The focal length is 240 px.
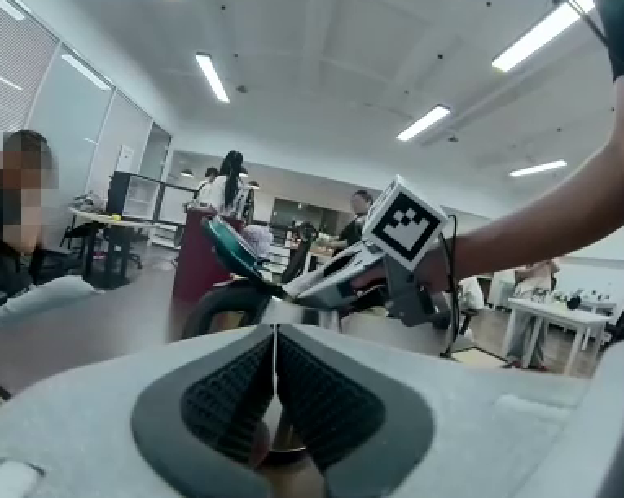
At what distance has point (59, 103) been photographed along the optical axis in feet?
4.691

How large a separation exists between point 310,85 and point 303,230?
3.395m

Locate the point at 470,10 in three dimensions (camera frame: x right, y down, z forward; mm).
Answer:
(1898, -2517, 1766)

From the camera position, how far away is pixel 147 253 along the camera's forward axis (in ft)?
11.897

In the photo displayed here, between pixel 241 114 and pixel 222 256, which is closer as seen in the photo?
pixel 222 256

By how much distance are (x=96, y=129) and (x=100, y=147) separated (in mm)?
246

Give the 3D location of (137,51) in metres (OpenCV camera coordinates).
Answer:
(-2.373, -2.683, 2.197)

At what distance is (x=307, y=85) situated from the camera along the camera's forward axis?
150.76 inches

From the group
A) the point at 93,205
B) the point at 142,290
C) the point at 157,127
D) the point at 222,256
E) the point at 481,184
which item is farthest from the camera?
the point at 481,184

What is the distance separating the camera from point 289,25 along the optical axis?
2496 millimetres

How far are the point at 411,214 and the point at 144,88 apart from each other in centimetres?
427.4

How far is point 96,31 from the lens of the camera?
142.3 cm

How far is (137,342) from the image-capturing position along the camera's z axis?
405 millimetres

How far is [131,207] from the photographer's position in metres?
2.051

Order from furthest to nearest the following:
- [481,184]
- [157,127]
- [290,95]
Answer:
[481,184] → [290,95] → [157,127]

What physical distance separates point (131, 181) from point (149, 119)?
2056mm

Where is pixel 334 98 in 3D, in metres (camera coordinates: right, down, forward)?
(0.498, -2.817, 4.123)

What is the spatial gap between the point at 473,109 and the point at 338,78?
7.738 ft

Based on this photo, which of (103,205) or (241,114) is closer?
(103,205)

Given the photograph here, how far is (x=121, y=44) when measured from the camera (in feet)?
6.109

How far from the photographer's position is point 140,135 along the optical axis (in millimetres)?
3052

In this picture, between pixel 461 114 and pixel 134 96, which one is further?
pixel 461 114

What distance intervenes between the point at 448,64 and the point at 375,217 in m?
3.970
